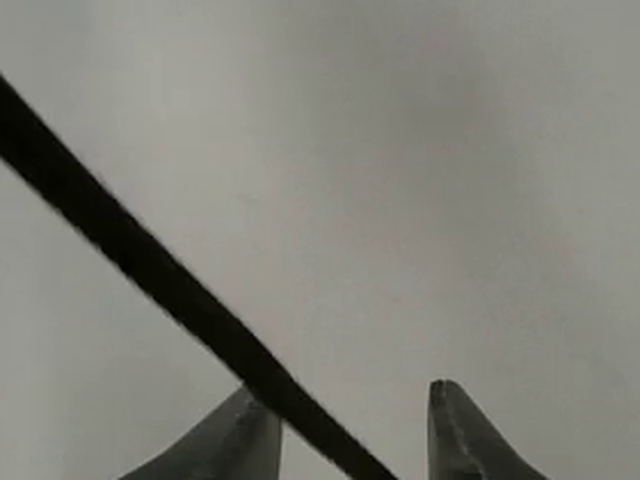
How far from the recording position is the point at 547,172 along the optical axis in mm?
414

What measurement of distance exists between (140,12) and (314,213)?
0.149 m

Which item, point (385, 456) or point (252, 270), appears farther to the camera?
point (252, 270)

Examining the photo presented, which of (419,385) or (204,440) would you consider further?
(419,385)

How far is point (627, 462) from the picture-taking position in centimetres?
34.2

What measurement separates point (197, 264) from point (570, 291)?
0.532 ft

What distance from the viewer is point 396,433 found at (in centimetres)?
35.2

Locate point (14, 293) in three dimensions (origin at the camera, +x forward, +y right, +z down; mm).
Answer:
(388, -128, 23)

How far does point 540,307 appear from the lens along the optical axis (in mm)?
379

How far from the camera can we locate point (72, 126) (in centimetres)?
43.2

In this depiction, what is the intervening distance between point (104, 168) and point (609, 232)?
0.759 ft

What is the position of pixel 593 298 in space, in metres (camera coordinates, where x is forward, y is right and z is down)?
(0.381, 0.119, 0.025)

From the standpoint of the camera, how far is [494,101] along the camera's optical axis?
43.6 cm

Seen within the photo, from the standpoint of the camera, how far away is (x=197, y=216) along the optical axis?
40.6 cm

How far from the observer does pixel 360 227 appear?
15.79 inches

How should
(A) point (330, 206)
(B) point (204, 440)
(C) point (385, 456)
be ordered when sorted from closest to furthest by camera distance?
(B) point (204, 440) < (C) point (385, 456) < (A) point (330, 206)

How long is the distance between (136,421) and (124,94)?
0.166 metres
